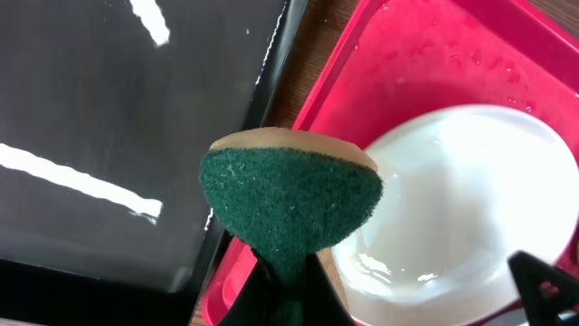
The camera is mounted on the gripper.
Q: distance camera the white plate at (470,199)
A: 219 mm from the camera.
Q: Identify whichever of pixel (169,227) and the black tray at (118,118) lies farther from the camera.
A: The more distant is pixel (169,227).
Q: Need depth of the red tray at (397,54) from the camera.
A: Roughly 177 mm.
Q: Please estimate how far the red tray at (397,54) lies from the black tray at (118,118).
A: That's roughly 173 mm.
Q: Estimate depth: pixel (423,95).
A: Close to 188 mm.
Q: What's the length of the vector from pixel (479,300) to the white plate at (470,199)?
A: 96 mm or so.
